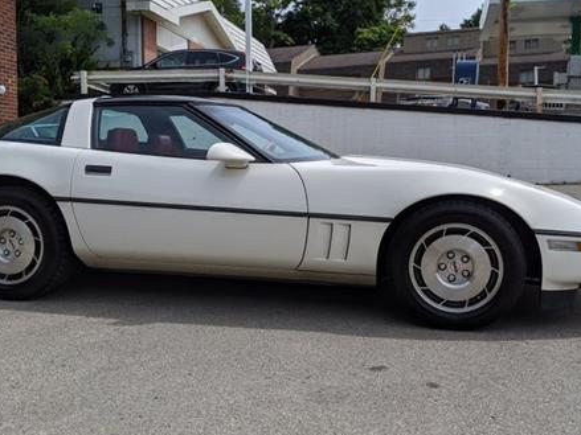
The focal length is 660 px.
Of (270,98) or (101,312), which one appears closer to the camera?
(101,312)

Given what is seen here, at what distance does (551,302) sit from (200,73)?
9922mm

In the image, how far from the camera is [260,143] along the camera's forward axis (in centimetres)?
404

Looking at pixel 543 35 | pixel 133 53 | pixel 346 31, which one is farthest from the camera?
pixel 346 31

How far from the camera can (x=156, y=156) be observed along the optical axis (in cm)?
402

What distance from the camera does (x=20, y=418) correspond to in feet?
8.24

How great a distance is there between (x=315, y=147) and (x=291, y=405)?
219 centimetres

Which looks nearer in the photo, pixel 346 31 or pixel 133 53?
pixel 133 53

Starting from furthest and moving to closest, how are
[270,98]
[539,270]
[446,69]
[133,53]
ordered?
[446,69] → [133,53] → [270,98] → [539,270]

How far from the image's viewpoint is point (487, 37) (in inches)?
950

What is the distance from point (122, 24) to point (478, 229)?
1798 centimetres

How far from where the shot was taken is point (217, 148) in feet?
12.5

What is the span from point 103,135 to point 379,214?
1.81 meters

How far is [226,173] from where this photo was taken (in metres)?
3.86

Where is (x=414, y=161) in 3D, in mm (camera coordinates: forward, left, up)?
(4167, -778, 350)

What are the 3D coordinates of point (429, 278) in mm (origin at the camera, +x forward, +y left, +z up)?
(3691, -766, -335)

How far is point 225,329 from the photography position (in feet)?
11.9

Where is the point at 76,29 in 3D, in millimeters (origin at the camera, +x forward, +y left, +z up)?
(16377, 5407, 4740)

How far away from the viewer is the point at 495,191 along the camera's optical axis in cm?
367

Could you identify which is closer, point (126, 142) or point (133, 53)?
point (126, 142)

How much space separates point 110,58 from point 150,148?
57.3 ft

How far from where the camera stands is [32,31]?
15696mm

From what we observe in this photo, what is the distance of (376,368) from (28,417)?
4.98ft
